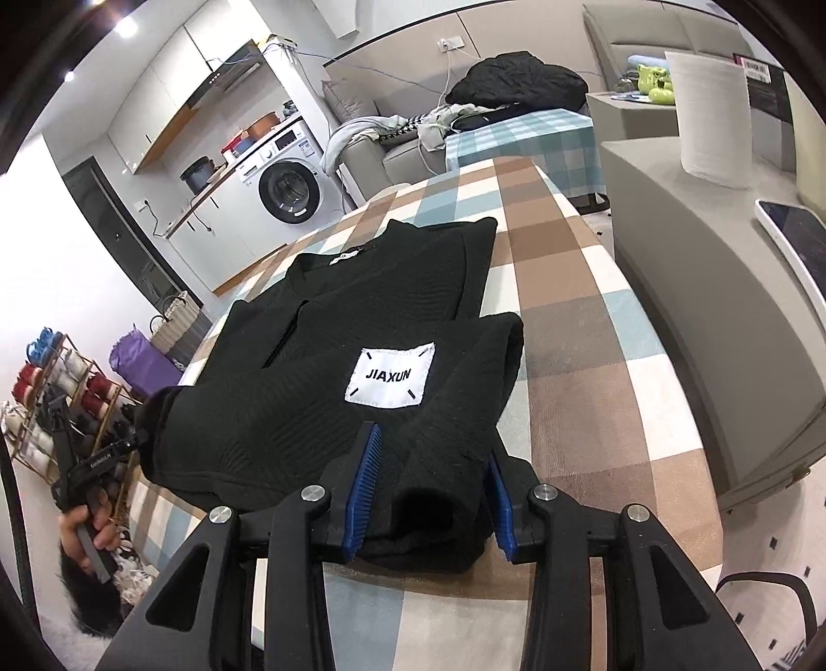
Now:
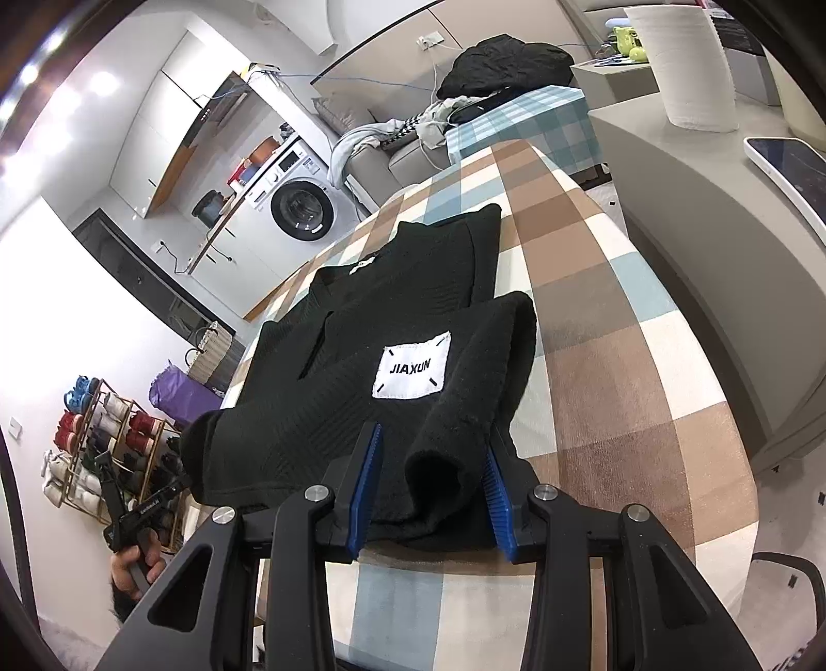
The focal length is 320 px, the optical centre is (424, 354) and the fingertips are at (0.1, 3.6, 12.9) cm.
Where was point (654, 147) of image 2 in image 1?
[664, 191]
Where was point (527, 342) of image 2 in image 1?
[511, 365]
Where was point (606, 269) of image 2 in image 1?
[598, 302]
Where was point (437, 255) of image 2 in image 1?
[425, 260]
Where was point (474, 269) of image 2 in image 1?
[463, 281]
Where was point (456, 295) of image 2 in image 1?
[442, 305]
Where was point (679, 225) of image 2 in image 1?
[675, 269]
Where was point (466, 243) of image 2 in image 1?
[458, 253]
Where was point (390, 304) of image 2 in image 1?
[369, 302]
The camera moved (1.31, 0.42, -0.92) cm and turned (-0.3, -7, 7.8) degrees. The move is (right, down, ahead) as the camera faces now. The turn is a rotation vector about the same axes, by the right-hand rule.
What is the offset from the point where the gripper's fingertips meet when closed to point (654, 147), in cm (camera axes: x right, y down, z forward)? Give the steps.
In image 1: (664, 191)
Lens distortion: too large to triangulate
Depth by eye ≈ 15.5 cm
Right of the camera ≈ 17.6 cm
Down from the camera ≈ -15.7 cm
From the fingertips = (right, down, depth) − fingertips = (17.6, -15.7, 15.5) − (0.1, 3.6, 12.9) = (17.5, -19.3, 2.6) cm
Between the fingers? no
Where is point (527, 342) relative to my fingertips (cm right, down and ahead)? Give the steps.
In image 1: (511, 365)
Lens distortion: small
With the camera's turn undone = (511, 365) rotated by (0.3, 7, -7.8) degrees = (555, 349)
Disparity in x = 555 − 527 = 28 px
Pixels from centre = 555 − 424 = 131 px
Depth = (focal length × move right − pixels from centre × move ahead) ÷ disparity = (320 × 1.31 − 131 × (-0.92)) ÷ 28 = (419.2 − (-120.52)) ÷ 28 = 539.72 ÷ 28 = 19.3 cm
Right of the camera ≈ 6.5 cm
Down from the camera ≈ -0.7 cm
From the fingertips = (right, down, depth) − fingertips = (6.5, -0.7, 19.3) − (0.1, 3.6, 12.9) = (6.4, -4.3, 6.4) cm
Between the fingers? no
